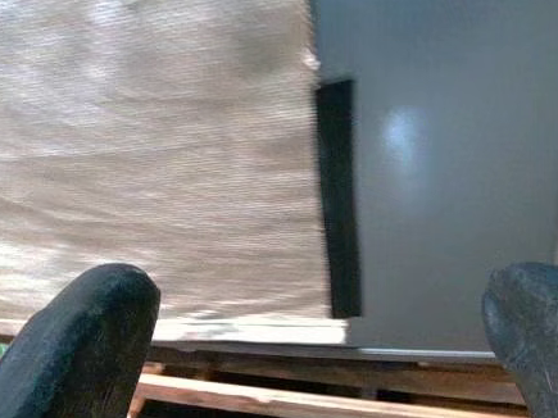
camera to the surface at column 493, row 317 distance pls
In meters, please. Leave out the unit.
0.099
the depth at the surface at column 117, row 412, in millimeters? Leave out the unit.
80
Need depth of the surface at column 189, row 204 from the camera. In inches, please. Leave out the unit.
9.8
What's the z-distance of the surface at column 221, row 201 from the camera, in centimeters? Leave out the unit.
24.2
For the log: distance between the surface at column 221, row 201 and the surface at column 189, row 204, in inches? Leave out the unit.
0.7
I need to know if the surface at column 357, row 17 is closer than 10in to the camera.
Yep.
